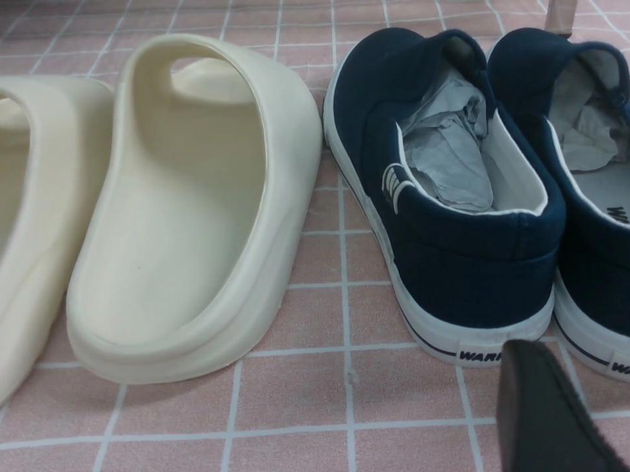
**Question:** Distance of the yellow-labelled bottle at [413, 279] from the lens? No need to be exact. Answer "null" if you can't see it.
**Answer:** null

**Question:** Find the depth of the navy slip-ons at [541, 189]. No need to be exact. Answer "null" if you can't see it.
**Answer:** approx. 24 centimeters

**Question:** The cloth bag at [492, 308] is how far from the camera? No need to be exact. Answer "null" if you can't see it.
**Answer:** null

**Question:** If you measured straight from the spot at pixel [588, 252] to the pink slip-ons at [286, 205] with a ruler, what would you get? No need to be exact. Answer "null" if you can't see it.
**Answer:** null

